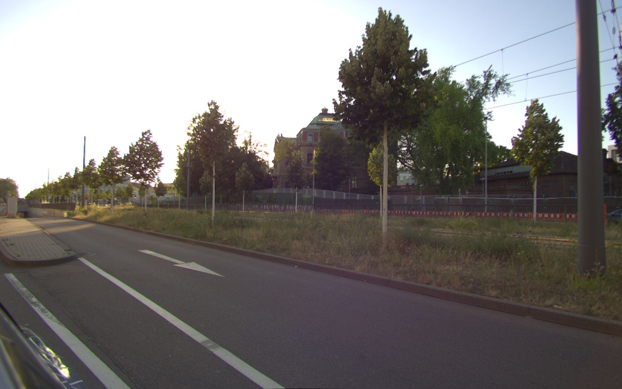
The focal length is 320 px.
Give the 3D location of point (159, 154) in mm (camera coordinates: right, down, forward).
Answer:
(-10432, -2709, 22993)

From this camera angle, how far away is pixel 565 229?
15408mm

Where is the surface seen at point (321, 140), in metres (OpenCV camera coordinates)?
(3.07, -10.40, 65.51)

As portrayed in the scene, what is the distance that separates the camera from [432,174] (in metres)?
47.4

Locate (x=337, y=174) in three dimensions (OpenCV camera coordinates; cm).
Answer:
(637, -376, 6637)

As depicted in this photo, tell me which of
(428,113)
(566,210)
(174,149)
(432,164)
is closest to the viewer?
(428,113)

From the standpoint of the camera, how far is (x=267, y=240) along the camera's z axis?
34.2 feet

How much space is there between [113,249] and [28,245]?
265cm

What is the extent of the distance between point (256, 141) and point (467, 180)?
4262 cm

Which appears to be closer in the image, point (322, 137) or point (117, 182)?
point (117, 182)

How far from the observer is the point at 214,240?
36.9 feet

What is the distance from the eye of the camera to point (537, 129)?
17.0 meters

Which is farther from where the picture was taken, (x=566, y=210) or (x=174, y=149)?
(x=174, y=149)

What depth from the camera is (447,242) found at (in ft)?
26.3

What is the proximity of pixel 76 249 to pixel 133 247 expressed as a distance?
66.1 inches

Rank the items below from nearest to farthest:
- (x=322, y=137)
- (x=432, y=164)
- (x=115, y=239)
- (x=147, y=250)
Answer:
1. (x=147, y=250)
2. (x=115, y=239)
3. (x=432, y=164)
4. (x=322, y=137)

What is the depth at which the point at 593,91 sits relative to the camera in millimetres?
5305

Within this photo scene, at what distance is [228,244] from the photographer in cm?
1003

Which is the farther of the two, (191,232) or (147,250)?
(191,232)

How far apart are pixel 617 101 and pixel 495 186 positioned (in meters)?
23.4

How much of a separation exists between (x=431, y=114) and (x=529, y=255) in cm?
373

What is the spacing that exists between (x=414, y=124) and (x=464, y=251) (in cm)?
316

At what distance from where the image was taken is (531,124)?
17.2 m
